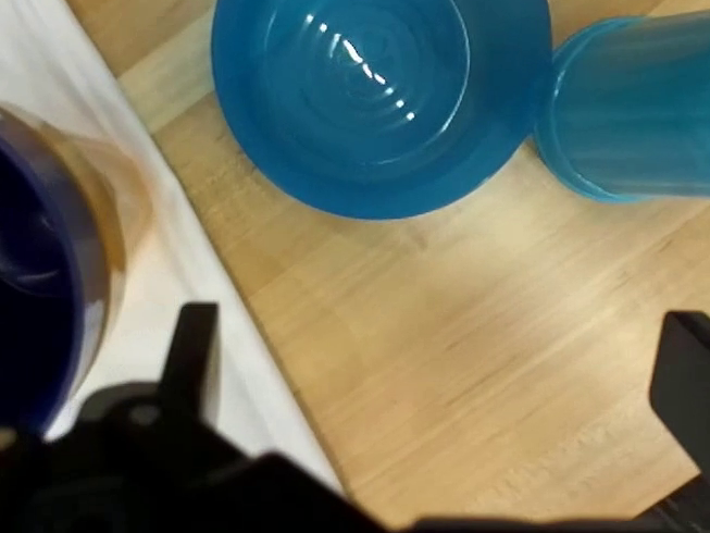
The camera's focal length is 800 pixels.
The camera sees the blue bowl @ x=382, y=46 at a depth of 32.4 cm.
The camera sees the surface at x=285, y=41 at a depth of 32.1 cm.
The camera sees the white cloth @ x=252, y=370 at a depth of 34.0 cm.
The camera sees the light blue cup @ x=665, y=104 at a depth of 24.4 cm.
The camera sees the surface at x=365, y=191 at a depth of 31.0 cm.
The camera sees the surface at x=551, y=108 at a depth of 30.7 cm.
